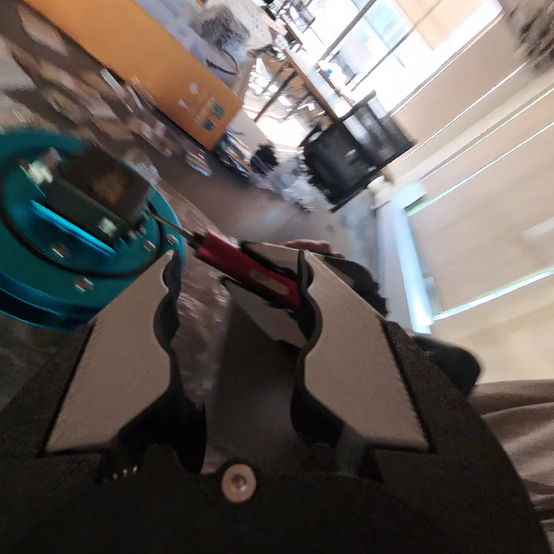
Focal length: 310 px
> does the spot at (465,29) sit further than 2100 mm away from the lens
yes
> What distance separates the spot at (353,2) from the camera?
5194 mm
> Tell me the distance between the camera and the spot at (105,246).
153 mm
> how about the spot at (205,329), is it farther than 100 mm from the camera
yes
> How far away does the spot at (514,7) sit from the point where this was shot?
4723 mm
> dist the spot at (465,29) to the spot at (514,7)?
568 mm
